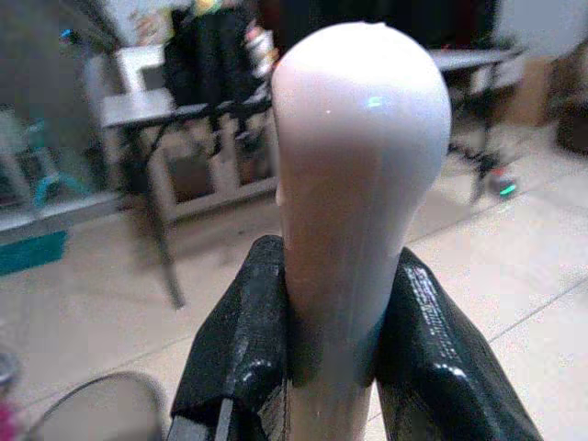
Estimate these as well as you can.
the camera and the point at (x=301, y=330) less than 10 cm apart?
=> yes
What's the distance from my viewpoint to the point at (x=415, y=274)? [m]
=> 0.072 m
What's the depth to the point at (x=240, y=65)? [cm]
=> 96.5 cm
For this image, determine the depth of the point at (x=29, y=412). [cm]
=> 91.3 cm
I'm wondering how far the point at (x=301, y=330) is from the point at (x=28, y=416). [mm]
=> 1141 mm
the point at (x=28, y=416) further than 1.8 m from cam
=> no
